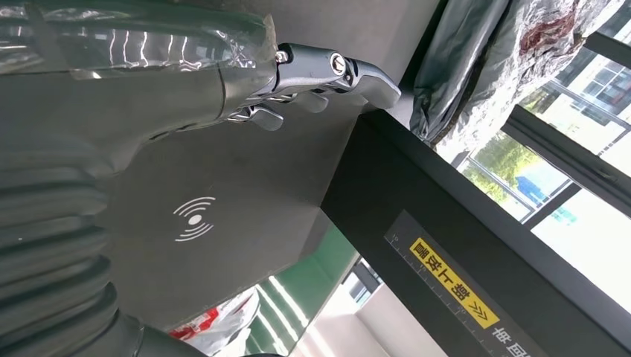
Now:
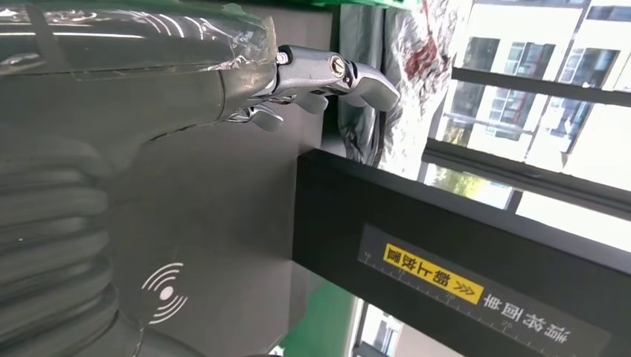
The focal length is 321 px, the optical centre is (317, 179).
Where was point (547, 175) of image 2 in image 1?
[619, 178]
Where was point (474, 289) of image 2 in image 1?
[488, 316]
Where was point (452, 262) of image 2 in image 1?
[476, 282]
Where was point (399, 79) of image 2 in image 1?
[509, 54]
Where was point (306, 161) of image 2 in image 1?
[365, 122]
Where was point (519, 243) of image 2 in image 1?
[561, 303]
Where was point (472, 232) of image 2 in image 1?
[514, 269]
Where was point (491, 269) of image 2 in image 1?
[516, 309]
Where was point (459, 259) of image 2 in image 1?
[487, 285]
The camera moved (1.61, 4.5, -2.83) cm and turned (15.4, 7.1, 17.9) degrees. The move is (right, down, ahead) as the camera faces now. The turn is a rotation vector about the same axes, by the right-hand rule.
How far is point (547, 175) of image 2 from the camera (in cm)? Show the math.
Same point in image 1: (619, 178)
Lens distortion: small
Without the rotation = (619, 178) rotated by (-15.4, -7.1, -17.9) degrees = (551, 181)
Shift in y = 181 − 175 = 6 px, too small to triangulate
Depth ≈ 260.9 cm
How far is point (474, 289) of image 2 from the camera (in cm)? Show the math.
Same point in image 1: (488, 316)
Lens distortion: small
Without the rotation = (488, 316) rotated by (-15.4, -7.1, -17.9) degrees = (508, 356)
Shift in y = 356 − 289 = 67 px
Pixels from centre = 356 − 179 = 177 px
Depth = (focal length × move down − pixels from centre × move ahead) ÷ shift = (321 × 4.5 − 177 × (-2.83)) ÷ 67 = (1444.5 − (-500.91)) ÷ 67 = 1945.41 ÷ 67 = 29.0 cm
